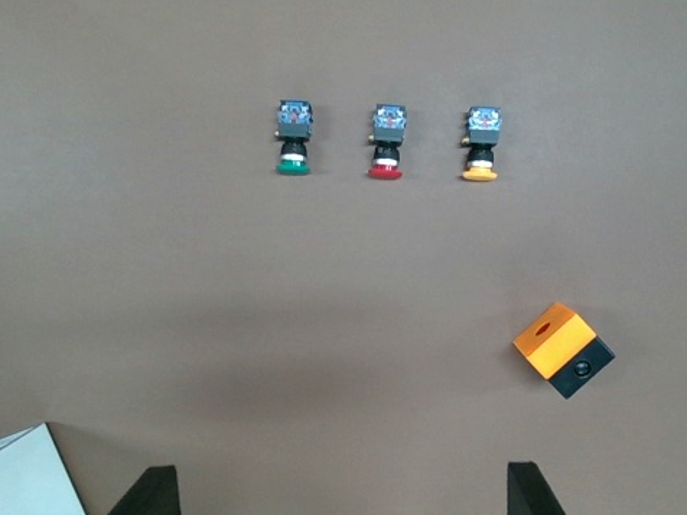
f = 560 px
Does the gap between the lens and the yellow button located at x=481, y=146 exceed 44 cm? yes
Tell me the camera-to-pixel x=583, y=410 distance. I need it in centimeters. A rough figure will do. about 66 cm
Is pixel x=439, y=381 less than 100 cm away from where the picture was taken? yes
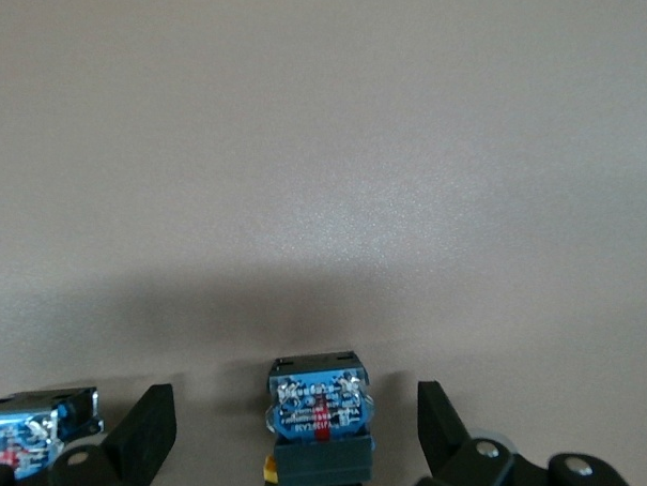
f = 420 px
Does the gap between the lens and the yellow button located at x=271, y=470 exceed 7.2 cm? yes
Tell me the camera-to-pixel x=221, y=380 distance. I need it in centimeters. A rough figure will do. about 17 cm
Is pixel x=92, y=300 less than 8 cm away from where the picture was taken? no
